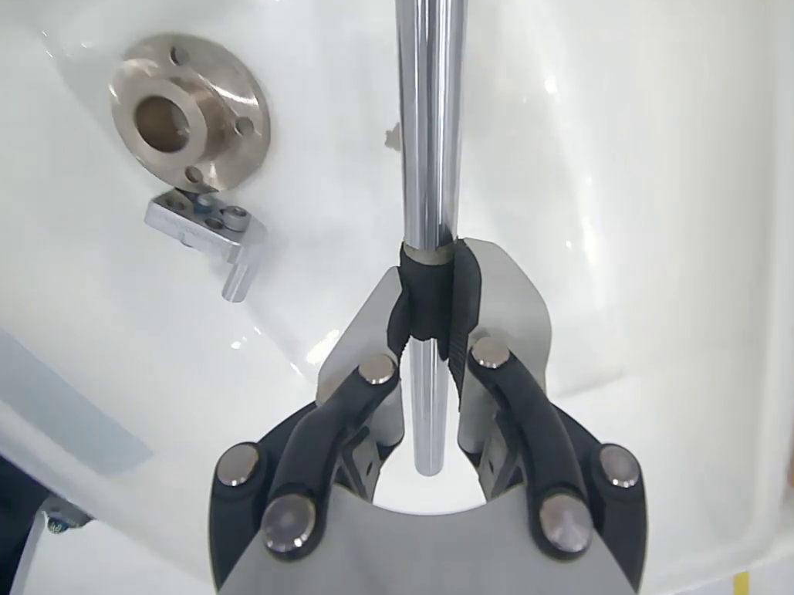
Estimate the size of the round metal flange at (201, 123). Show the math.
True size ≈ 6.3 cm
Edge pixels: (128, 50), (251, 173)
Apparent size = √((251 − 128)² + (173 − 50)²) = 174 px
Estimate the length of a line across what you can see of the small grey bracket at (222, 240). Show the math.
True size ≈ 5.1 cm
Edge pixels: (169, 190), (256, 272)
Apparent size = √((256 − 169)² + (272 − 190)²) = 120 px
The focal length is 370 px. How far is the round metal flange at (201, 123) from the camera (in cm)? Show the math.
Distance from the camera = focal length × true size ÷ apparent size = 370 × 6.3 ÷ 174 = 13.4 cm
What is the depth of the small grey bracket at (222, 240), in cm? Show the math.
Distance from the camera = focal length × true size ÷ apparent size = 370 × 5.1 ÷ 120 = 15.7 cm
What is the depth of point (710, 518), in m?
0.305
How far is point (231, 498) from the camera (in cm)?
6.4
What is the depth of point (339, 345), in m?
0.092
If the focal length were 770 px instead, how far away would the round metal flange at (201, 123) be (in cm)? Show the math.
Distance from the camera = focal length × true size ÷ apparent size = 770 × 6.3 ÷ 174 = 27.9 cm
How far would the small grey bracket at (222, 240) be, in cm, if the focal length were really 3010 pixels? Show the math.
Distance from the camera = focal length × true size ÷ apparent size = 3010 × 5.1 ÷ 120 = 127.9 cm
